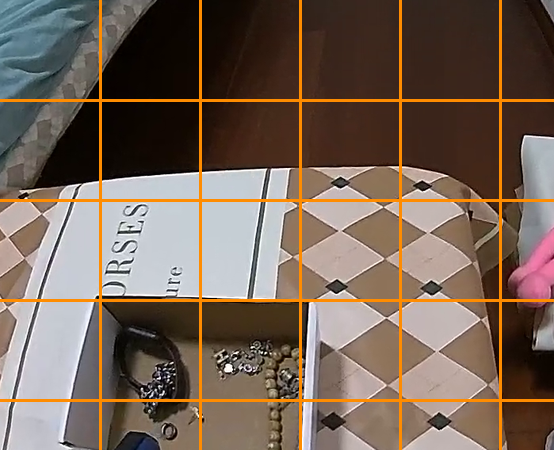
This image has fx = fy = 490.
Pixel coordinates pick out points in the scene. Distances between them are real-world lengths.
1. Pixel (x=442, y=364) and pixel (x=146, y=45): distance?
around 58.9in
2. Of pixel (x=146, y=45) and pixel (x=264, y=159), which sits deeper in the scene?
pixel (x=146, y=45)
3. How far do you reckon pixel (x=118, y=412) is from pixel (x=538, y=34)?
around 65.7in
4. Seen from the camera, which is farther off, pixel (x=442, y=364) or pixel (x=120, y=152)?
pixel (x=120, y=152)
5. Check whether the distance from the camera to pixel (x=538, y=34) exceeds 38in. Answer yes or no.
yes
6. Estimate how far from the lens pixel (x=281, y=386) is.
around 14.5in
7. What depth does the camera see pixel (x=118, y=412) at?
around 14.7in
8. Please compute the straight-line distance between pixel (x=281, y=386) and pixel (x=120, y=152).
around 39.7in
